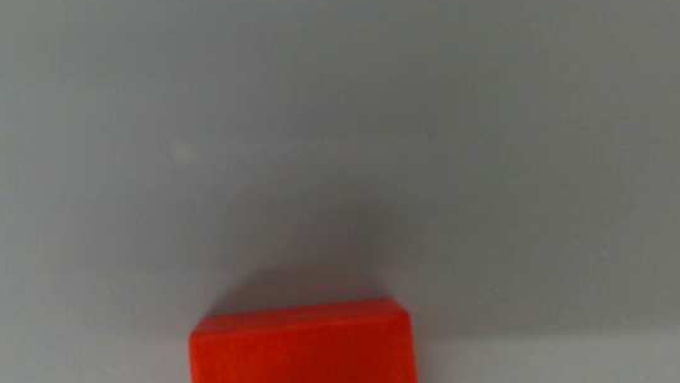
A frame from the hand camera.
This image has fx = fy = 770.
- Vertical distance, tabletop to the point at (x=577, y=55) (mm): 0
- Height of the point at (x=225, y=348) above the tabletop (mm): 22
